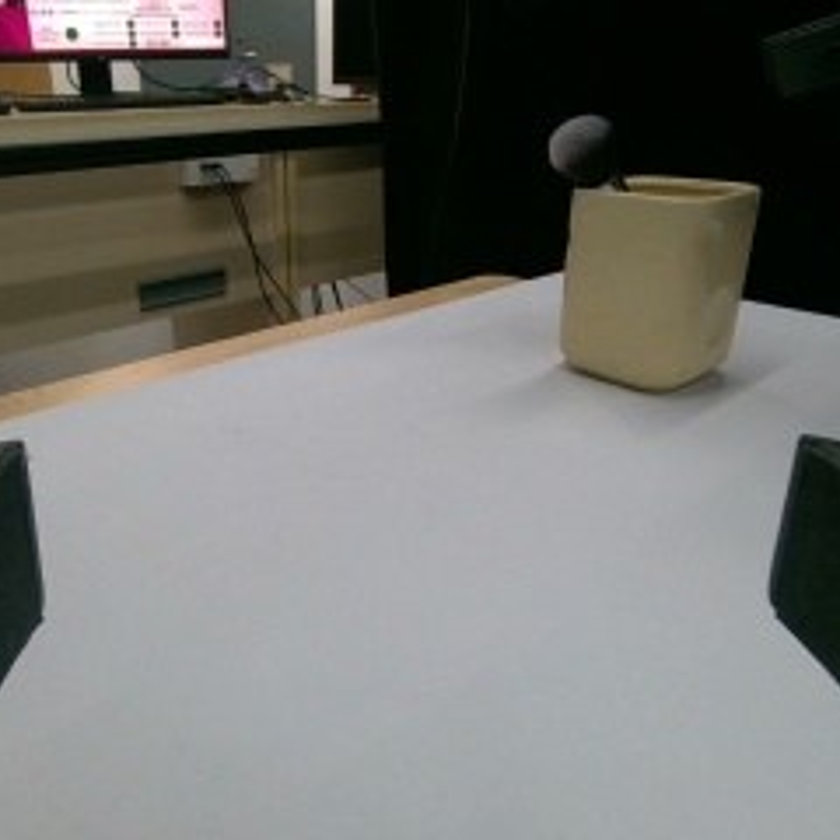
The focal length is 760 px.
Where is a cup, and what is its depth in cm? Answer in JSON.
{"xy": [659, 236], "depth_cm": 39.4}
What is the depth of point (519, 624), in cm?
25.2
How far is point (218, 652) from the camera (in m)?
0.243
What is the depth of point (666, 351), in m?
0.415
